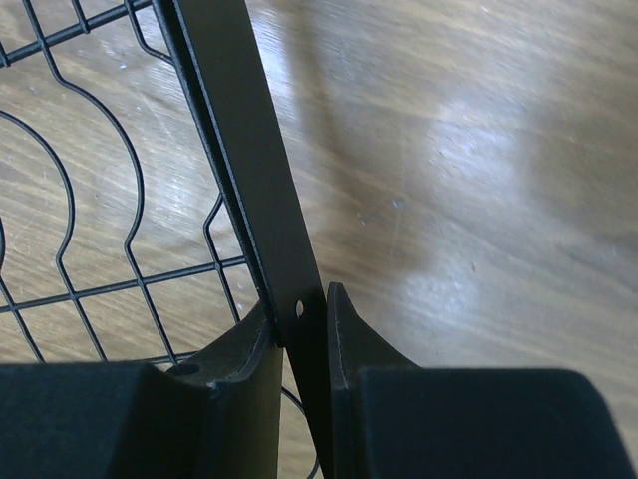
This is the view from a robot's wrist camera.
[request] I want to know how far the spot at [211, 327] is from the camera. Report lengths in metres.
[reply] about 0.192 metres
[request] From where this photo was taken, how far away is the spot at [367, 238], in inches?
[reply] about 6.4 inches
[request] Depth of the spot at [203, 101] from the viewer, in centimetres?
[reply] about 8.4 centimetres
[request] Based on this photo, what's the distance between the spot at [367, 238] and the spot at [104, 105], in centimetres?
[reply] about 12.4 centimetres
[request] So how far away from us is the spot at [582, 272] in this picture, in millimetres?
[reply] about 152 millimetres
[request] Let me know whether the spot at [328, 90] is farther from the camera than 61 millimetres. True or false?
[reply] true
